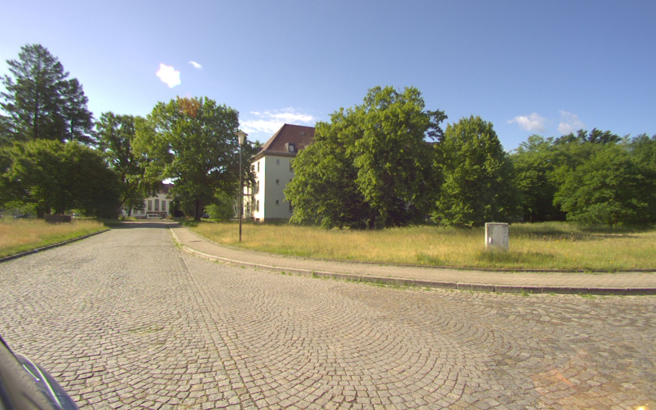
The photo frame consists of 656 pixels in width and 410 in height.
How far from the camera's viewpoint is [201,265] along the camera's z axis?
11751 mm

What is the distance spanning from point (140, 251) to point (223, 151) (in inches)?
1460

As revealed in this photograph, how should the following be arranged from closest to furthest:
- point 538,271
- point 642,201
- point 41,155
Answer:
point 538,271, point 642,201, point 41,155

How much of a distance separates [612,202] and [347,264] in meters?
41.9

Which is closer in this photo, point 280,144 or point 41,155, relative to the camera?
point 41,155

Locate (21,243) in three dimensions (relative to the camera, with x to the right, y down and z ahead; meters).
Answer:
(-14.20, 1.76, 16.20)

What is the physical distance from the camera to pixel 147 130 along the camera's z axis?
152 ft

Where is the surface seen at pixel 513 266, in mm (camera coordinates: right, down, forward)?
(4938, 1603, 9417)

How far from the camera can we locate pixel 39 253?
15.9 meters

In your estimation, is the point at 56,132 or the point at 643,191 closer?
the point at 643,191

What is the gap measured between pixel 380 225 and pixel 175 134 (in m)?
30.7

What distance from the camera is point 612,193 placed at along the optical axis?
3812 centimetres

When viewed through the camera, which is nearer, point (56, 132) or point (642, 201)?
point (642, 201)

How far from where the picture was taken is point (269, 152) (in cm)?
6135

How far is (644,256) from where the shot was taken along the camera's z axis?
1010 centimetres

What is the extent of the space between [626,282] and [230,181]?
47150mm

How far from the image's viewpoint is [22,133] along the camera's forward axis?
59.0 meters

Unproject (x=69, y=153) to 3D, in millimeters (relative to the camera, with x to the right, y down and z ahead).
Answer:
(-33989, -6567, 45953)

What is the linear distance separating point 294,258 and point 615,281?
8737 mm

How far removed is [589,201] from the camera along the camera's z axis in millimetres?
45881

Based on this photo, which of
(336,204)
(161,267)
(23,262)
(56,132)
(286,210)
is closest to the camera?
(161,267)

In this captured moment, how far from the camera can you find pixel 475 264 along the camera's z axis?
32.1 feet

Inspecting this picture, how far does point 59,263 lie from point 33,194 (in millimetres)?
51004
